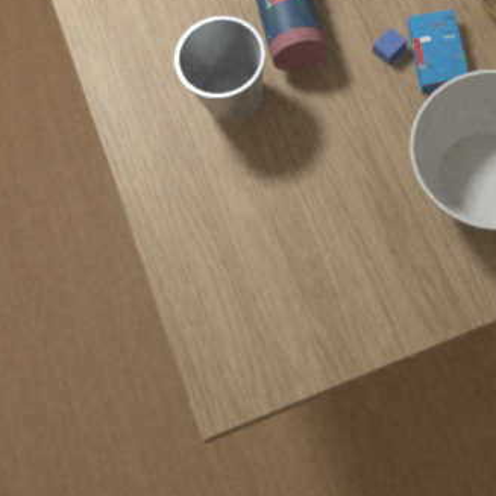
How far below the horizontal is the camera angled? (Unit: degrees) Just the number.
73
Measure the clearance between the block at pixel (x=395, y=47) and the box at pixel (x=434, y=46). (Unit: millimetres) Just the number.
5
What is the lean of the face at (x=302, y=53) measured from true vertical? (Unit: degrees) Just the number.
0
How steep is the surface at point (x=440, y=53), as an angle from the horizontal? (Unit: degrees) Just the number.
0
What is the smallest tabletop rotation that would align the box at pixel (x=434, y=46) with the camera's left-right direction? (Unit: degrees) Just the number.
83
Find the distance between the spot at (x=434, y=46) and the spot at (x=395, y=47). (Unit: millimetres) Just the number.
39
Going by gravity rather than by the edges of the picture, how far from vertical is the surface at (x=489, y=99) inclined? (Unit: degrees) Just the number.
23
